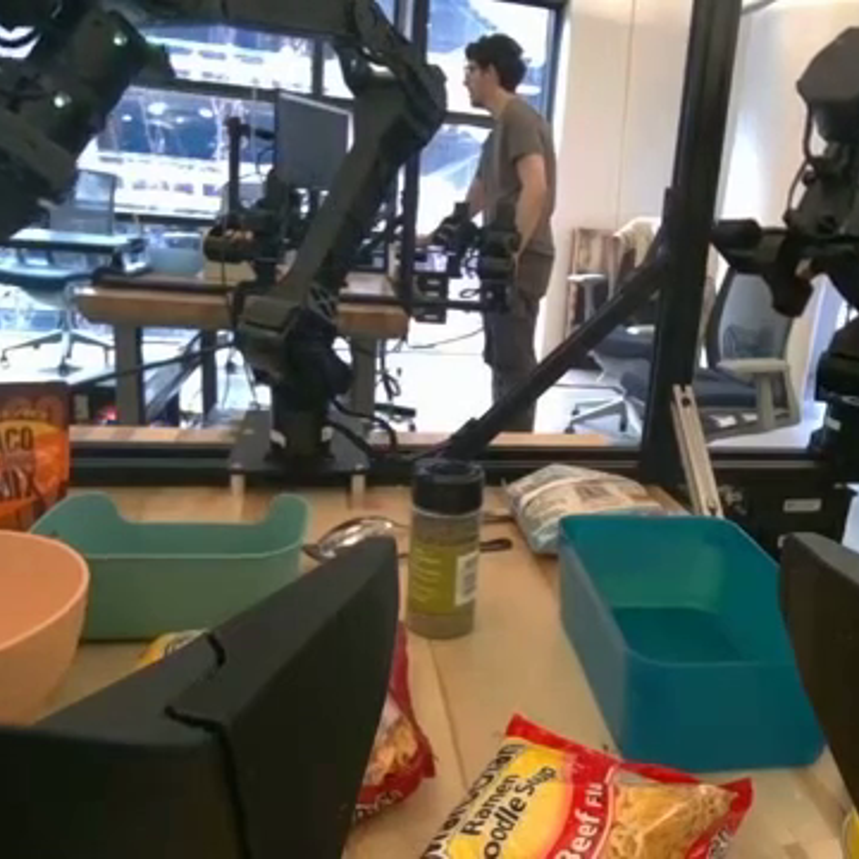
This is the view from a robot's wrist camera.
Q: which way does the container at (666, 581) move in the image to get to the packet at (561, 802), up or down? Format: JSON
A: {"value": "down"}
Q: In what sideways direction, relative to this photo, does the peach bowl at (10, 573) have to be moved to line up with the gripper? Format: JSON
A: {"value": "right"}
Q: Does sliding the packet across to the container at (666, 581) bring it closer to the camera or take it farther from the camera? Format: JSON
A: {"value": "farther"}
Q: In image coordinates, must the packet move up or down to reach the peach bowl at (10, 573)? Format: JSON
A: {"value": "up"}
